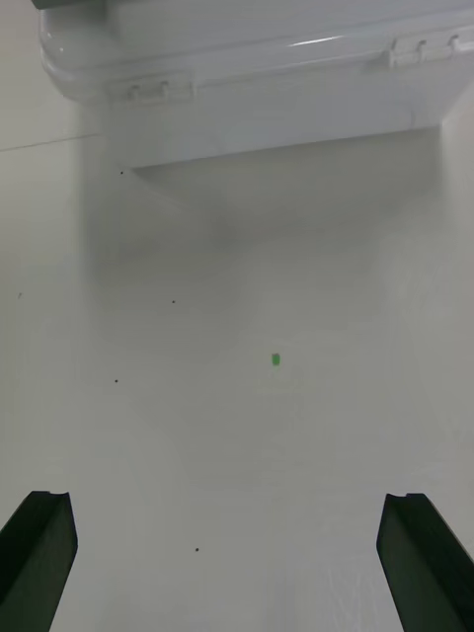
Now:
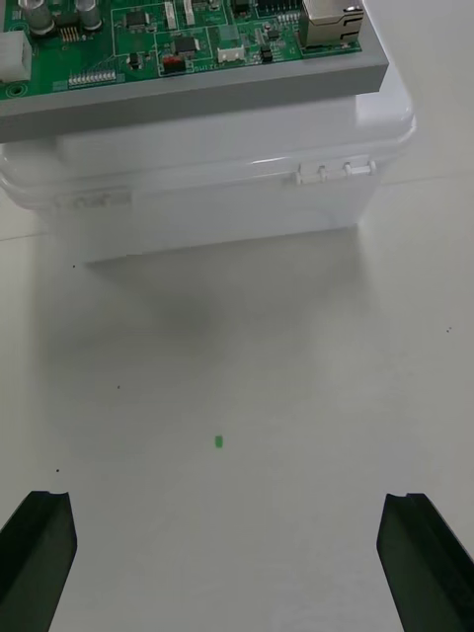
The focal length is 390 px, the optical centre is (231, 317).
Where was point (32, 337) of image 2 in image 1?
[83, 247]
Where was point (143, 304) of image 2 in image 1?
[197, 214]
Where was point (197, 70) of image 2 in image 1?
out of view
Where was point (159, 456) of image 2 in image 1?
[215, 370]
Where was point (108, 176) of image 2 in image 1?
[166, 57]
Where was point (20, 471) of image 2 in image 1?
[81, 378]
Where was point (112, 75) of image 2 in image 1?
out of view
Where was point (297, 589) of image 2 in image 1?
[348, 499]
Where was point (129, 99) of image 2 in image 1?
out of view
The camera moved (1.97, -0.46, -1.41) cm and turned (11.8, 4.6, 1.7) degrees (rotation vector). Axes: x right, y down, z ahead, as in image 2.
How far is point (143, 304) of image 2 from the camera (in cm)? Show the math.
In image 1: (197, 214)
Lens distortion: small
Without the rotation = (197, 214) rotated by (-11.8, -4.6, -1.7) degrees = (165, 297)
Disparity in x = 165 - 143 = 22 px
Pixels from centre = 165 - 231 = -66 px
Depth = (focal length · move right - pixels from centre · move ahead) / disparity = (390 · 1.97 - (-66) · (-1.41)) / 22 = (768.3 - 93.06) / 22 = 675.24 / 22 = 30.7 cm
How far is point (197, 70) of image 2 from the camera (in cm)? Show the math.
In image 1: out of view, so can't triangulate
Depth by eye ≈ 18.0 cm
